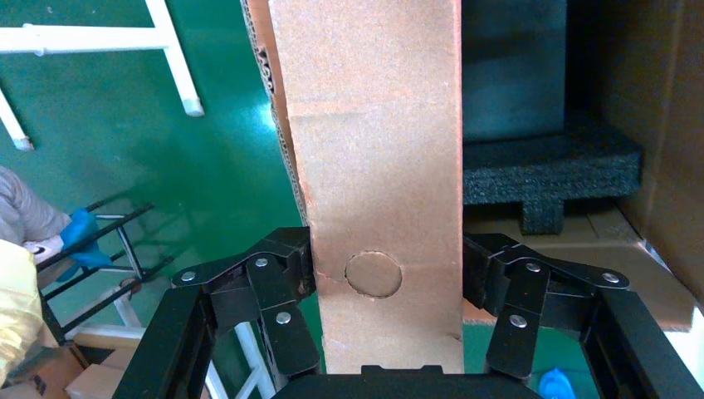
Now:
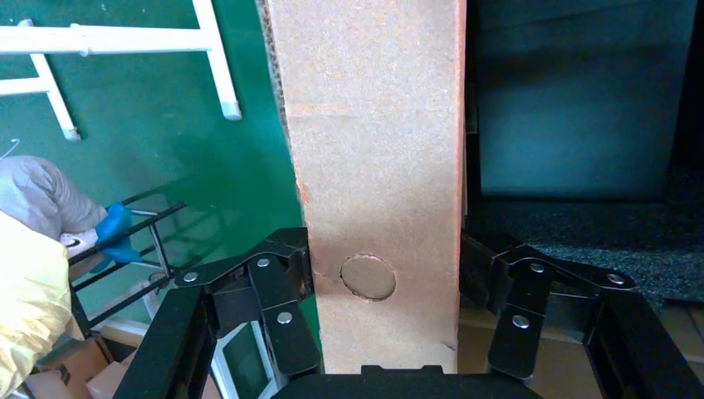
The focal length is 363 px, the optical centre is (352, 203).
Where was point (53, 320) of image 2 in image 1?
[24, 327]
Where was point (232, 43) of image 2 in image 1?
[189, 40]
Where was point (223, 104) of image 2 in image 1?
[185, 101]
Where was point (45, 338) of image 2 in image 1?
[17, 346]
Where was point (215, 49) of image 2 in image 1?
[172, 47]
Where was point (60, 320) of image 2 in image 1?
[31, 327]
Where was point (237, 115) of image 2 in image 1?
[199, 111]
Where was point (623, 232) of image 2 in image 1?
[532, 155]
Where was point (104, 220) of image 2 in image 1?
[68, 226]
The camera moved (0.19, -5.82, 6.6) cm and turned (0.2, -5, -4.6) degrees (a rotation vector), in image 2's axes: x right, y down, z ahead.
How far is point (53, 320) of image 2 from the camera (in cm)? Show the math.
In image 1: (24, 327)
Lens distortion: small
Corrected for the turn = (24, 327) rotated by (-0.2, 5, 4.6) degrees = (69, 296)
Shift in y = 296 - 320 = -24 px
Pixels from centre = 296 - 203 = 93 px
Depth = (focal length × move down - pixels from centre × move ahead) / shift = (363 × (-5.82) - 93 × 6.6) / (-24) = (-2112.66 - 613.8) / (-24) = -2726.46 / (-24) = 113.6 cm
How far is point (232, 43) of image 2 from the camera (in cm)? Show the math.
In image 1: (189, 40)
Lens distortion: small
Corrected for the turn = (189, 40) rotated by (-0.2, 5, 4.6) degrees = (239, 36)
Shift in x = 239 - 232 = 7 px, too small to triangulate
Estimated depth ≈ 128.7 cm
